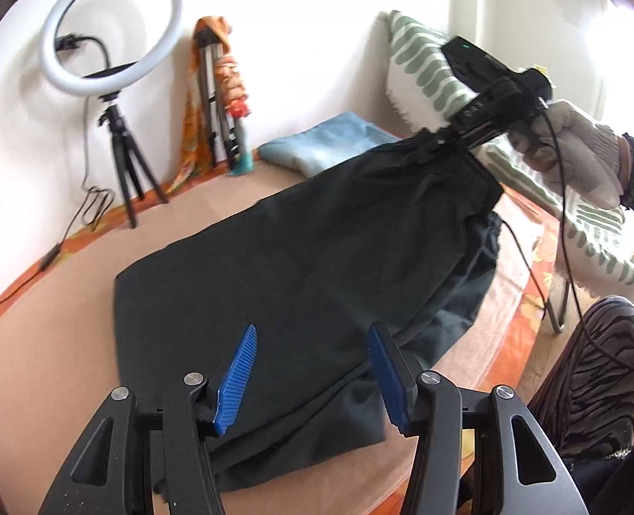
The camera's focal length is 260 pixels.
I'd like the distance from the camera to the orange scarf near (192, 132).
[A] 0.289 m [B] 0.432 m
B
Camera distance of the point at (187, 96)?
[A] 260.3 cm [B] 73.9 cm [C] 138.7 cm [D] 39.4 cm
D
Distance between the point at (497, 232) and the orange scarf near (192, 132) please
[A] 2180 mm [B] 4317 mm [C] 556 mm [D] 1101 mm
C
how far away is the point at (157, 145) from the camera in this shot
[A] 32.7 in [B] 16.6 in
B
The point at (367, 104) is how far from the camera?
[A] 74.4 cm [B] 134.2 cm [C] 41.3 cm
A
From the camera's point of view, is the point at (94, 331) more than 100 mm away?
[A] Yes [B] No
A
